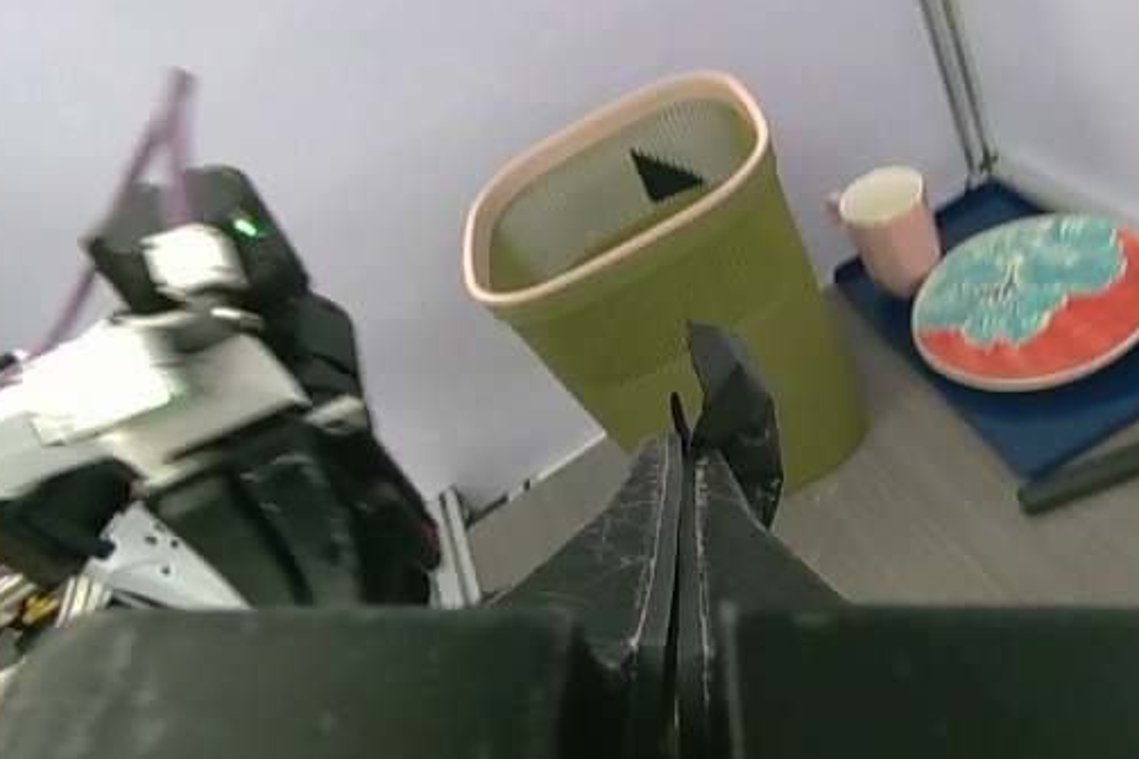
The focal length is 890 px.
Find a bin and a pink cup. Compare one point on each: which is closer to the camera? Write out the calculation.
Bin: pixel (709, 243), depth ≈ 60.8 cm
Pink cup: pixel (886, 218), depth ≈ 82.9 cm
Depths: 60.8 < 82.9
Answer: bin
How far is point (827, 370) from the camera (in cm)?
73.7
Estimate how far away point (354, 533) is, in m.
0.322
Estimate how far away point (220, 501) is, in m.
0.295
